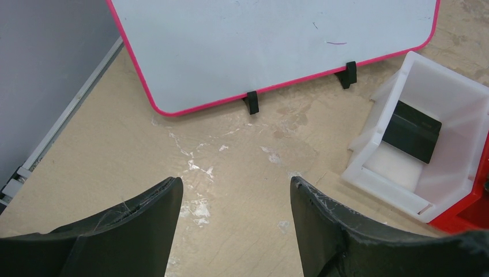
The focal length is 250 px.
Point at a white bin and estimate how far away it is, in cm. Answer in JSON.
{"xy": [421, 187], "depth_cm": 33.3}
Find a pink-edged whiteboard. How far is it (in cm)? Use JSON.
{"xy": [216, 49], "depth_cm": 31.0}
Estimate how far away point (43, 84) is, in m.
0.35
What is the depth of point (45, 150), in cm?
35.8
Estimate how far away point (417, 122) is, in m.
0.36
